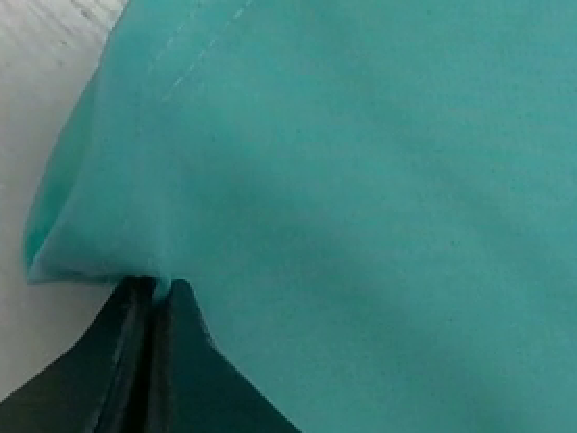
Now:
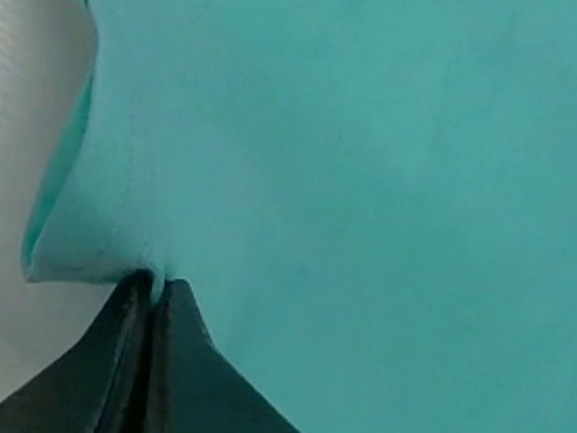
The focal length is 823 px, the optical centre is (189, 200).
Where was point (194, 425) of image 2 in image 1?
on the gripper
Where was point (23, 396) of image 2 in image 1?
on the gripper
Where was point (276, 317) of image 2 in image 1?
out of view
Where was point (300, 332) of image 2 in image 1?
out of view
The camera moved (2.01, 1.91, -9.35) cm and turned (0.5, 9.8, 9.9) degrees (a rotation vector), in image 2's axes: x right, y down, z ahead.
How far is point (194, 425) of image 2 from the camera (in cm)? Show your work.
Same point in image 1: it moves with the camera, so can't triangulate
Estimated depth ≈ 8.1 cm
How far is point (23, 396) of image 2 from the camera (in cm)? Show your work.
Same point in image 1: it moves with the camera, so can't triangulate
Estimated depth ≈ 8.9 cm
